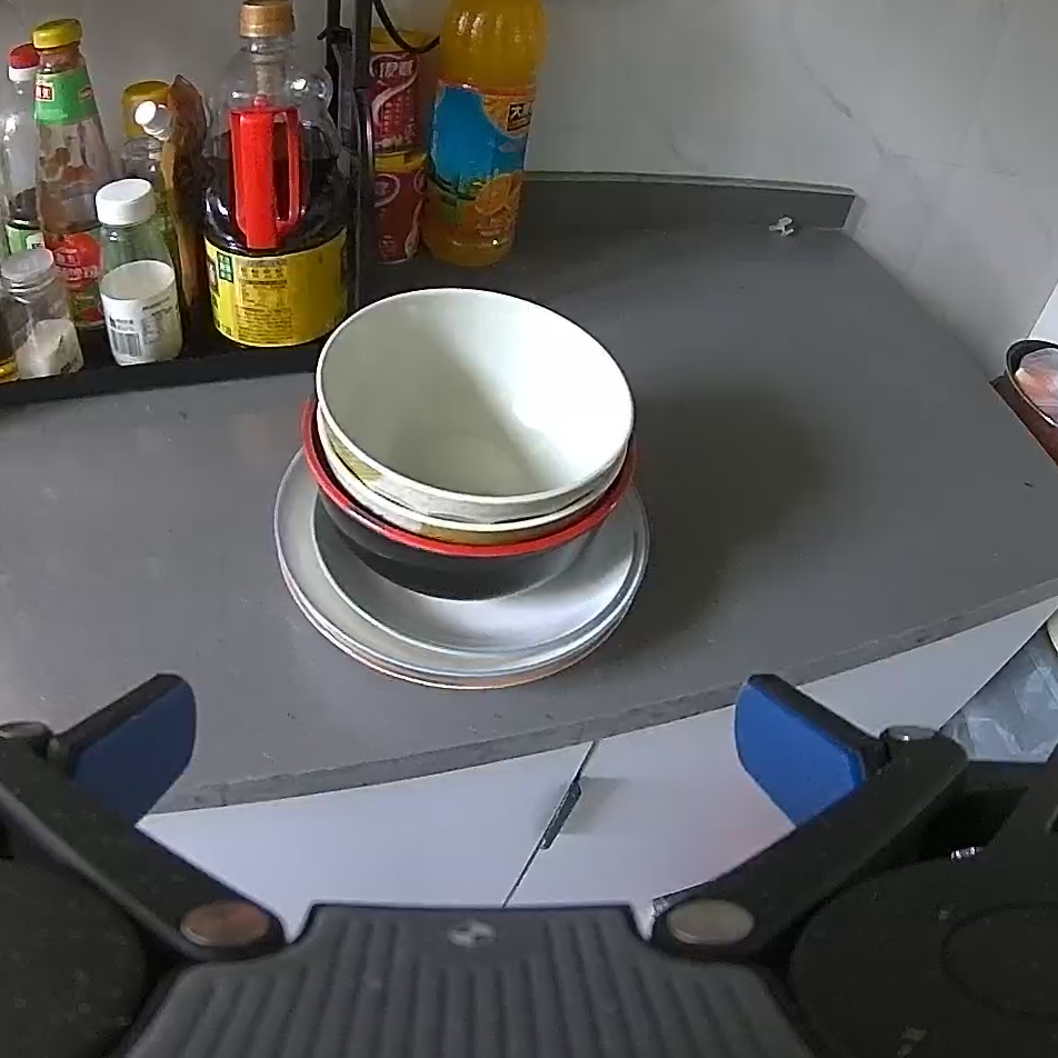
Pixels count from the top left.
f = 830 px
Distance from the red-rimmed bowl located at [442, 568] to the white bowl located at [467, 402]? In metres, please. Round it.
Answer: Roughly 0.12 m in a straight line.
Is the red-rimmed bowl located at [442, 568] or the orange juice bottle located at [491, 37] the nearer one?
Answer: The red-rimmed bowl is in front.
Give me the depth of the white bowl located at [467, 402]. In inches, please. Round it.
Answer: 19 in.
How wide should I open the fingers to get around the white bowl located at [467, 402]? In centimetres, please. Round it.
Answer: 16 cm or so.
